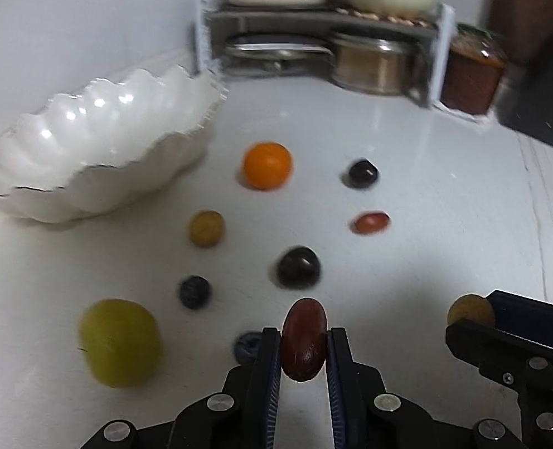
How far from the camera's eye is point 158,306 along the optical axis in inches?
8.41

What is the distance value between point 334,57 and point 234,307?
1.491 feet

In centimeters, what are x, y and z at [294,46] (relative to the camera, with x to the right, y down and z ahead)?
(2.4, -28.8, 50.0)

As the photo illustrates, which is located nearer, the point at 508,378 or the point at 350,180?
the point at 508,378

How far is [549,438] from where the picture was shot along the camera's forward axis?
5.3 centimetres

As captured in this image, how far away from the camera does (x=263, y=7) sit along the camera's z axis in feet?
1.509

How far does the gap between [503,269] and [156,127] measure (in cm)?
39.8

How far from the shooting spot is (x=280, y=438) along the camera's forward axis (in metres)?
0.148

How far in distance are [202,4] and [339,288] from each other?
512 millimetres

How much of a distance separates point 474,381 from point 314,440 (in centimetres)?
10.1

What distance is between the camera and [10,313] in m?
0.204

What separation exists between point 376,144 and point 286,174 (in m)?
0.138

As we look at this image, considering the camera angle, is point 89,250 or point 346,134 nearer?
point 89,250

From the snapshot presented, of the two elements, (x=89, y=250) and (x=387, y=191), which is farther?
(x=387, y=191)

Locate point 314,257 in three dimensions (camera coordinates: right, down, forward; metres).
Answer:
(0.024, 0.021, 0.217)

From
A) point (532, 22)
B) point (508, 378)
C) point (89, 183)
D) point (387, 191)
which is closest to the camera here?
point (508, 378)

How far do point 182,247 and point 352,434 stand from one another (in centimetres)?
21.0

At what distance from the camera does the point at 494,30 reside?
1.468ft

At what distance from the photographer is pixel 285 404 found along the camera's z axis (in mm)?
163

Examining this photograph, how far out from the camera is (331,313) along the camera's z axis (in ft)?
0.677

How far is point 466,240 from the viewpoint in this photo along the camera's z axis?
0.253 meters

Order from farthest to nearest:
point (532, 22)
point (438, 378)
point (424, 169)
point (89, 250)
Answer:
point (532, 22)
point (424, 169)
point (89, 250)
point (438, 378)

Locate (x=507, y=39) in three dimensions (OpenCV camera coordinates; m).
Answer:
(0.400, -0.343, 0.443)
